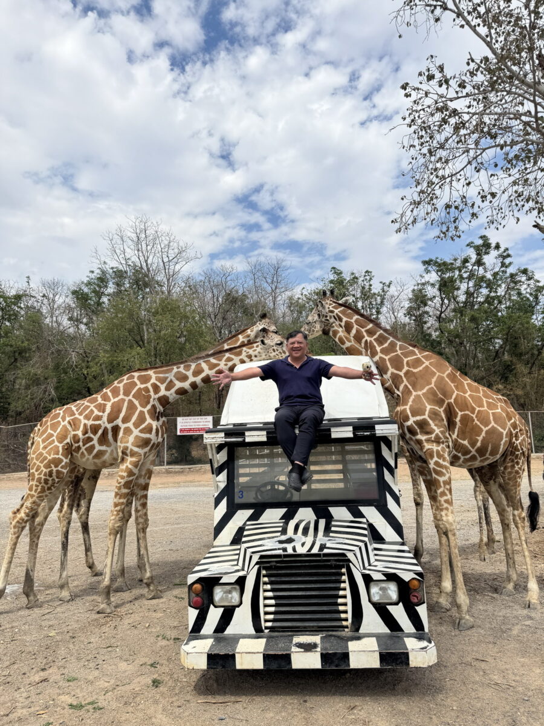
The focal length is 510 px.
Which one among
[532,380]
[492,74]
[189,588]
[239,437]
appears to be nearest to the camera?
[189,588]

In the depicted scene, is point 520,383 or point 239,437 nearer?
point 239,437

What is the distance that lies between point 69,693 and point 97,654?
0.80 m

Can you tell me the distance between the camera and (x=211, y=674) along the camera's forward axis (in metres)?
4.36

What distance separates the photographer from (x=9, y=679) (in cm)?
456

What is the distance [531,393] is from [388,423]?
27.9 metres

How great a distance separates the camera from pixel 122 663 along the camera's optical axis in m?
4.79

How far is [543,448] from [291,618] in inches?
875

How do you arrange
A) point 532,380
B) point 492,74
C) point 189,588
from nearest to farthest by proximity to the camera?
point 189,588 < point 492,74 < point 532,380

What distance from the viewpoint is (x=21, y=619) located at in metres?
6.17

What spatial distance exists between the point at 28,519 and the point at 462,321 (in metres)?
28.0

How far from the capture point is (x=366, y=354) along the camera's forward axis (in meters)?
7.29

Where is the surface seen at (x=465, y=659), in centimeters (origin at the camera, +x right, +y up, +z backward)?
(171, -263, -456)

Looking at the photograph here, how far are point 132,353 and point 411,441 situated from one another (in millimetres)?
22069

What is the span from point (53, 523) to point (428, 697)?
1131cm

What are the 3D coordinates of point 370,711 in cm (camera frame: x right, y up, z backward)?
(71, -249, -368)

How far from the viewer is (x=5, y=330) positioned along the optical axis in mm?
33406

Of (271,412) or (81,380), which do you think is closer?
(271,412)

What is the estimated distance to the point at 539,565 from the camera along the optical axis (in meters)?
7.58

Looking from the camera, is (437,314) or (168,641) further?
(437,314)

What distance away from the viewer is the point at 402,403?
641cm

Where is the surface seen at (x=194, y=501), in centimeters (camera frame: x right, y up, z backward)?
(-232, -416, -1549)

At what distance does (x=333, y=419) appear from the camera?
5301 millimetres
